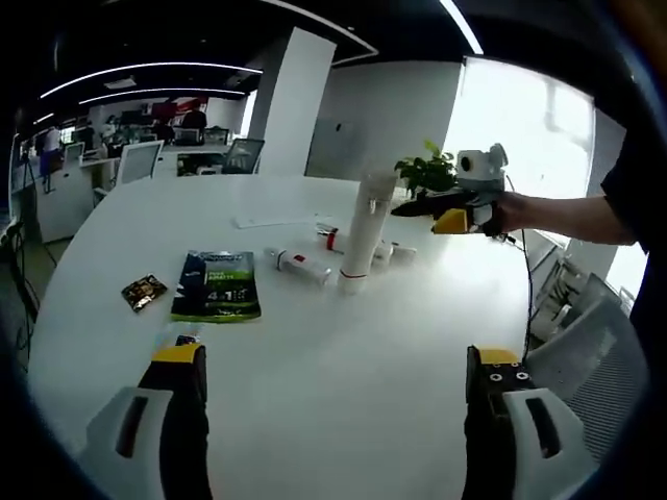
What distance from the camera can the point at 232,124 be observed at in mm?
4440

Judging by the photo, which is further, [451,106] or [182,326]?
[451,106]

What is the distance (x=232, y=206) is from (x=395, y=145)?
2.643m

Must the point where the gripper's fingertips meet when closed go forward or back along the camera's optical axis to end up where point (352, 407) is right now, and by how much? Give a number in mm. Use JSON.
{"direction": "forward", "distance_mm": 45}

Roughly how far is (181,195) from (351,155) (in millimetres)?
2986

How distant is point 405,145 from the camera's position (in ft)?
8.252

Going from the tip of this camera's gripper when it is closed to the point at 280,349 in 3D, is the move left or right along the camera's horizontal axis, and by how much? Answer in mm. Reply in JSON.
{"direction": "left", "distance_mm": 59}

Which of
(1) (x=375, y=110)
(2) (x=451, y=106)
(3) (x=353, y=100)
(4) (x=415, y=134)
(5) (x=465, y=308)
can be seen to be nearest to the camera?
(5) (x=465, y=308)

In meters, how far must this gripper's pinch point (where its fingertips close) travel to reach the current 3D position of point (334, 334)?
0.138

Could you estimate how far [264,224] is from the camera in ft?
1.598

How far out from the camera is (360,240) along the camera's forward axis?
0.963ft

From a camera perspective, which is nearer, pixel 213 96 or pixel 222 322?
pixel 222 322

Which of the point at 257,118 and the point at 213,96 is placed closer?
the point at 257,118

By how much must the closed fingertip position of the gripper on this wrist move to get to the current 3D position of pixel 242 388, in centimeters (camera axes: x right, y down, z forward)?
(-8.6, 7.8, 3.6)

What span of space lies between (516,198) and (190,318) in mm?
474

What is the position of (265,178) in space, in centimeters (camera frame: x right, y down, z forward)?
(-32.8, -32.0, 92.0)

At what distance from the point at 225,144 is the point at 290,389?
148.91 inches

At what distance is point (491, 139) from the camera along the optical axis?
1748 mm

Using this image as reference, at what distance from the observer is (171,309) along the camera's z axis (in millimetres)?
206

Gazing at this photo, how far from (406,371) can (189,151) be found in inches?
97.96

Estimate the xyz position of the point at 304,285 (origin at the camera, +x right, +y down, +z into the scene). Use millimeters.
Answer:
(-50, 54, 324)

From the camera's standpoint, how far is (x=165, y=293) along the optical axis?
225 millimetres

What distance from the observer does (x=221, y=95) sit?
3.944 metres

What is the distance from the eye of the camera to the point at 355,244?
0.976 ft

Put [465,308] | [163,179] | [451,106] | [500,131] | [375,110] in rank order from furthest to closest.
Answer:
[375,110], [451,106], [500,131], [163,179], [465,308]

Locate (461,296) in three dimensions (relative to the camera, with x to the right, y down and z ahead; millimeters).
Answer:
(250, 95, 391)

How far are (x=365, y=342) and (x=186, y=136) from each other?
3815 mm
